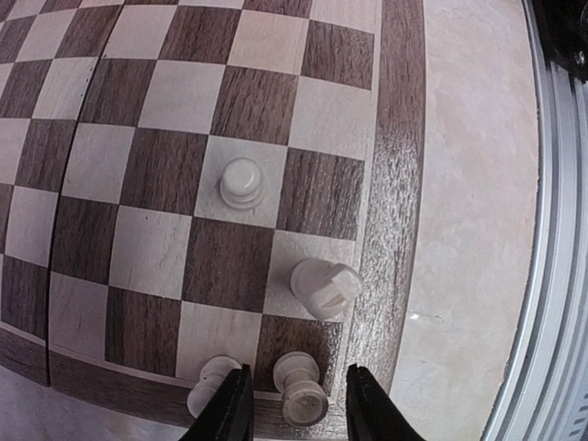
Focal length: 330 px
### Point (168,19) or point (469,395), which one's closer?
point (168,19)

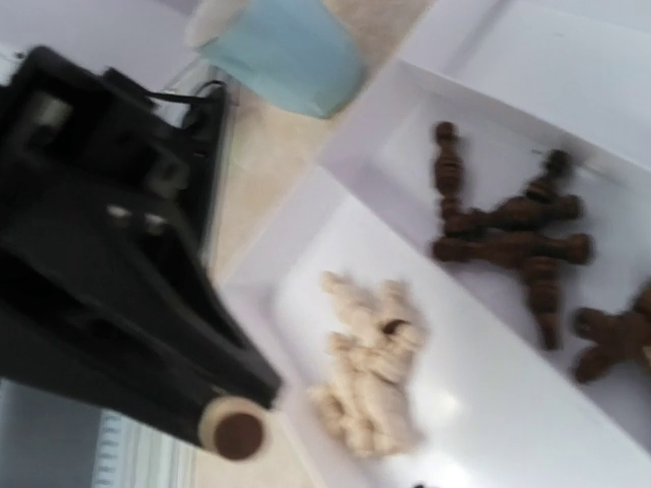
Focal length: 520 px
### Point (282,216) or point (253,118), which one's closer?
point (282,216)

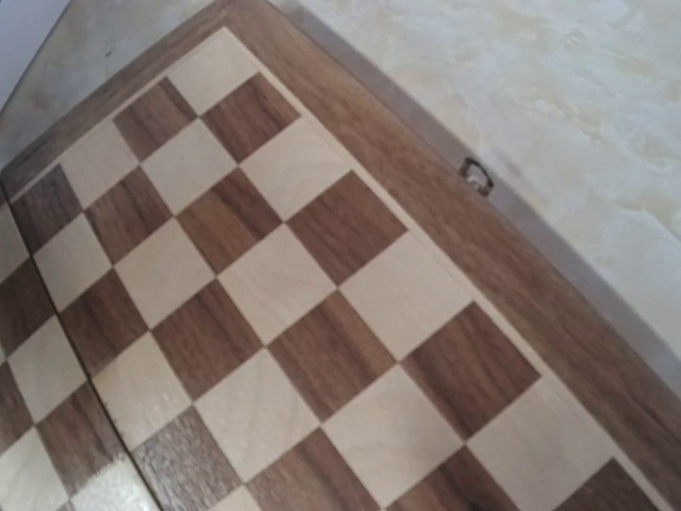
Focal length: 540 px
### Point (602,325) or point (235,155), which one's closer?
point (602,325)

